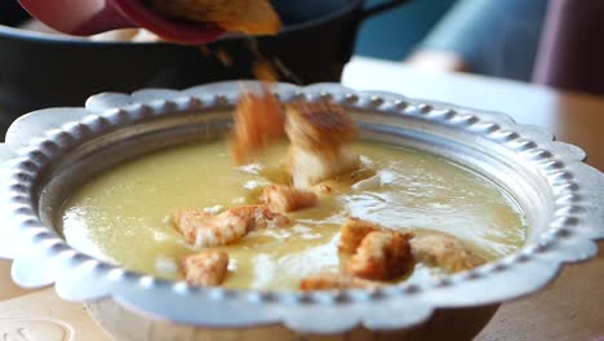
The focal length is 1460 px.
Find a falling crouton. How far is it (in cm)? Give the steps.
Position in the image: (319, 142)
Edge pixels: (318, 102), (320, 181)
Span in pixels = √((320 - 318)² + (181 - 102)²) = 79 px
Actual span ≈ 2.5 cm
Distance = focal length × actual span / span in pixels = 1460 × 2.5 / 79 = 46.2 cm
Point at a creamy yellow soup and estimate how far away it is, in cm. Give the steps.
Position in the image: (311, 234)
Edge pixels: (63, 215), (516, 207)
Span in pixels = √((516 - 63)² + (215 - 207)²) = 453 px
Actual span ≈ 14.4 cm
Distance = focal length × actual span / span in pixels = 1460 × 14.4 / 453 = 46.4 cm
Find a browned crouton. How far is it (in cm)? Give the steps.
Position in the image: (225, 224)
Edge pixels: (176, 229), (288, 218)
Span in pixels = √((288 - 176)² + (229 - 218)²) = 113 px
Actual span ≈ 3.3 cm
Distance = focal length × actual span / span in pixels = 1460 × 3.3 / 113 = 42.6 cm
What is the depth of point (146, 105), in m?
0.500
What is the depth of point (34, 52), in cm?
52.4
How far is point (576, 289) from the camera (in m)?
0.478
